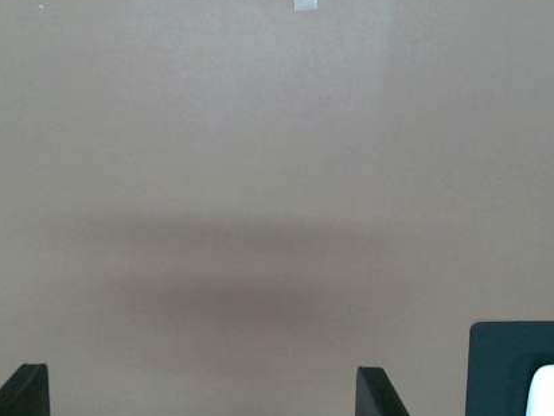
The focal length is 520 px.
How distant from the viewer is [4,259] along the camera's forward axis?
57.7 centimetres

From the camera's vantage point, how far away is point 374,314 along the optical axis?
61.0 centimetres

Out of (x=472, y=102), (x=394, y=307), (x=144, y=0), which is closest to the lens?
(x=144, y=0)

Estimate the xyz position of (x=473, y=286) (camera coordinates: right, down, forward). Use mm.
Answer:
(220, 87, 609)

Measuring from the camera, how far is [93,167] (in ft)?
1.840

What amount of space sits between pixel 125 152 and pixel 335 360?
1.104 ft

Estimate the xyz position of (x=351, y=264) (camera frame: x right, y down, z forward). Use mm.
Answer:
(82, 63, 597)

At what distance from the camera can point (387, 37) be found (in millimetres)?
548

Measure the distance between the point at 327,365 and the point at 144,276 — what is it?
235 mm

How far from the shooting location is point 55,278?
0.585 meters

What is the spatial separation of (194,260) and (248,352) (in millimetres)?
125

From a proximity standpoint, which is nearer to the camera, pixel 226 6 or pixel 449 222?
pixel 226 6

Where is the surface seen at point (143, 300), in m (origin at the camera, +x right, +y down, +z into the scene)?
(-0.154, 0.106, 0.594)

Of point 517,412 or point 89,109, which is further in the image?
point 517,412

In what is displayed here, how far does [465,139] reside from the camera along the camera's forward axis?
574mm

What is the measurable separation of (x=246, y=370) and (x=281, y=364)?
0.042 meters

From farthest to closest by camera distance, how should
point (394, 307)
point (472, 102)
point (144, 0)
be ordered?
point (394, 307), point (472, 102), point (144, 0)

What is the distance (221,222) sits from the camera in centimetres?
58.0

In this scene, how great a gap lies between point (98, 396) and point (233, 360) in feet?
0.551

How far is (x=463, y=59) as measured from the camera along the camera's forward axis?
1.827ft

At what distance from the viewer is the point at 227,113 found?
556mm

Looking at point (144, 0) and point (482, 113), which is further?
point (482, 113)

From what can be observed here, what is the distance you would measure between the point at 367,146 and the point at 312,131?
6.2cm
